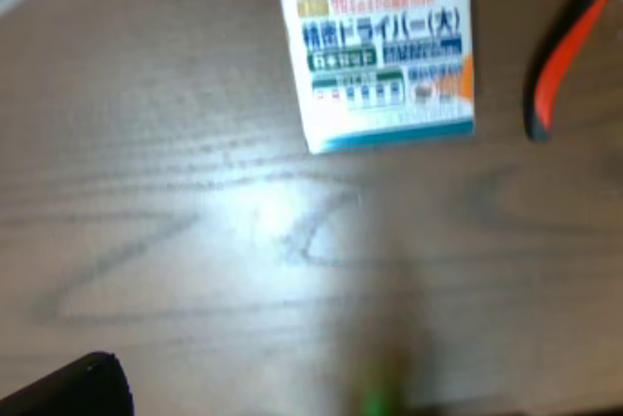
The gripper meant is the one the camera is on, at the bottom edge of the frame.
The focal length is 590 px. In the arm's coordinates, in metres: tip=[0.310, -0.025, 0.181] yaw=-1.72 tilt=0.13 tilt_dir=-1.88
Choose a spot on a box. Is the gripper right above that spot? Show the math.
Box: at (362, 8)
Going straight down, the gripper lands at: (343, 90)
Offset right in the picture ≈ 0.008 m
Offset up in the picture ≈ 0.035 m
Picture right, in the arm's axes = (cos(yaw), sin(yaw)) = (cos(-1.72), sin(-1.72)) = (-0.149, -0.989)
Picture up, in the arm's axes = (-sin(yaw), cos(yaw)) = (0.989, -0.149)
Move = offset right × picture right + offset up × picture up = 0.008 × (-0.149, -0.989) + 0.035 × (0.989, -0.149) = (0.033, -0.013) m
Target = tip + move = (0.310, -0.025) + (0.033, -0.013) = (0.343, -0.038) m
Length of the move = √(0.033² + (-0.013)²) = 0.035 m
Lined up (within 0.02 m)? 0.035 ≥ 0.02, so no
